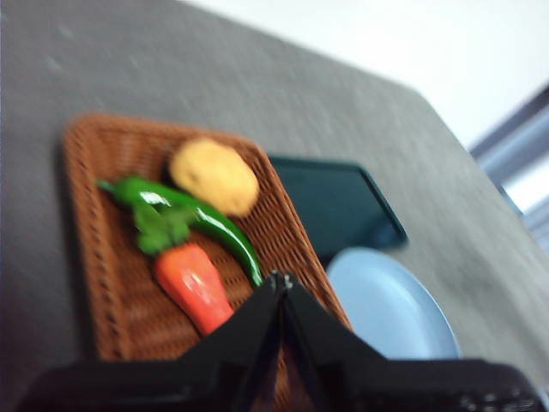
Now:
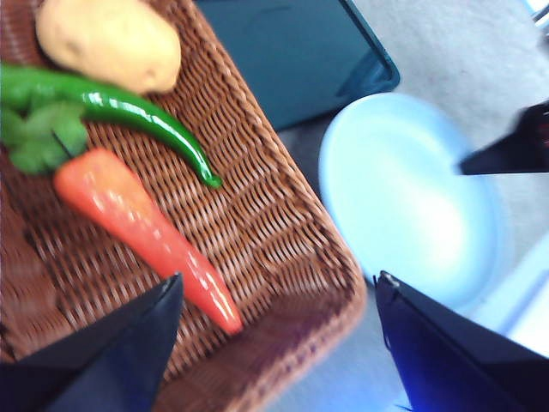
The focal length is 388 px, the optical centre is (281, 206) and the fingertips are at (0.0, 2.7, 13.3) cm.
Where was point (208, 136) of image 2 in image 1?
[264, 255]
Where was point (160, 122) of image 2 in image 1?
[234, 236]
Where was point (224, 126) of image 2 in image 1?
[278, 248]
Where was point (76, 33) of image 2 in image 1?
[198, 169]
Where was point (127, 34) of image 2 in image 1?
[229, 175]
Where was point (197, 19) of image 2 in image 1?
[272, 173]
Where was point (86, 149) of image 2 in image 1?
[186, 243]
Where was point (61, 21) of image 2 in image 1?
[190, 160]
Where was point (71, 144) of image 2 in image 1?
[177, 238]
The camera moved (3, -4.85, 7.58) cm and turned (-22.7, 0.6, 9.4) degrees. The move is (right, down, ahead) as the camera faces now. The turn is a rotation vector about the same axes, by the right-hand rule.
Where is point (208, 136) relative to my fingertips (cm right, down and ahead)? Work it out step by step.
Match in image 1: (264, 255)
Lens distortion: small
Corrected for the turn = (264, 255) rotated by (22.7, -0.6, -9.4) degrees = (255, 102)
Parallax in x = 255 - 208 = 47 px
Pixels from centre = 255 - 281 = -26 px
Depth = (focal length * move right - pixels from centre * move ahead) / parallax = (388 * 3 - (-26) * 7.58) / 47 = (1164 - (-197.08)) / 47 = 1361.08 / 47 = 29.0 cm
Right of the camera = (x - centre x) * depth / focal length = (208 - 281) * 29.0 / 388 = -5.5 cm
Down from the camera = (y - centre y) * depth / focal length = (136 - 206) * 29.0 / 388 = -5.2 cm
Offset = (right, down, depth) - fingertips = (-5.5, -5.2, 29.0) - (0.0, 2.7, 13.3) = (-5.5, -7.9, 15.7) cm
Between the fingers? no
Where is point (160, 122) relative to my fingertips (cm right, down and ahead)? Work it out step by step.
Match in image 1: (234, 236)
Lens distortion: small
Corrected for the turn = (234, 236) rotated by (22.7, -0.6, -9.4) degrees = (220, 87)
Parallax in x = 220 - 160 = 60 px
Pixels from centre = 220 - 281 = -61 px
Depth = (focal length * move right - pixels from centre * move ahead) / parallax = (388 * 3 - (-61) * 7.58) / 60 = (1164 - (-462.38)) / 60 = 1626.38 / 60 = 27.1 cm
Right of the camera = (x - centre x) * depth / focal length = (160 - 281) * 27.1 / 388 = -8.5 cm
Down from the camera = (y - centre y) * depth / focal length = (122 - 206) * 27.1 / 388 = -5.9 cm
Offset = (right, down, depth) - fingertips = (-8.5, -5.9, 27.1) - (0.0, 2.7, 13.3) = (-8.5, -8.6, 13.8) cm
Between the fingers? no
